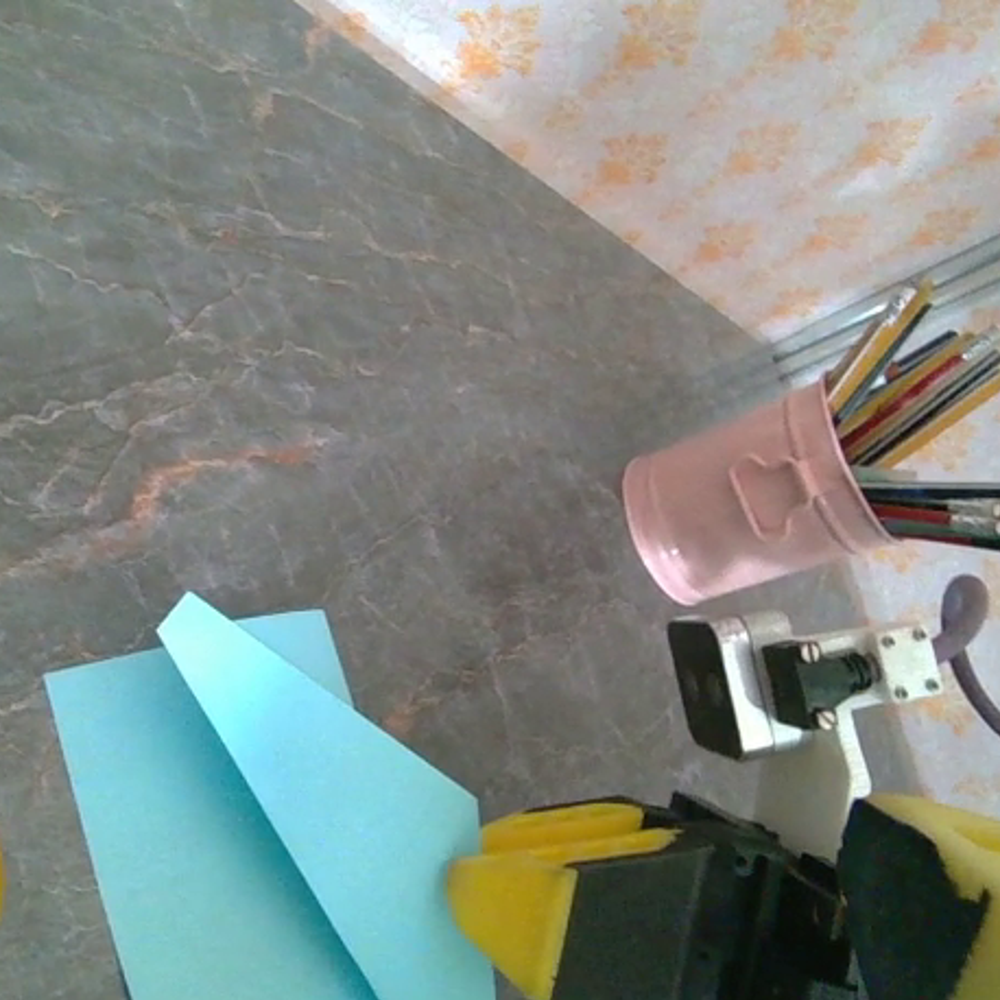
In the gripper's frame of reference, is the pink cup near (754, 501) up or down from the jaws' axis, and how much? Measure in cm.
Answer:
10.1 centimetres down.
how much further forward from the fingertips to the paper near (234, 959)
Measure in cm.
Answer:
Approximately 8.3 centimetres.
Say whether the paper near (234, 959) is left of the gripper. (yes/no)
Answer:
Yes.
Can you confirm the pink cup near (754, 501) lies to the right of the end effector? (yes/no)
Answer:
Yes.
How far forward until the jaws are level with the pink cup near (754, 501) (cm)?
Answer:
Approximately 32.0 centimetres.
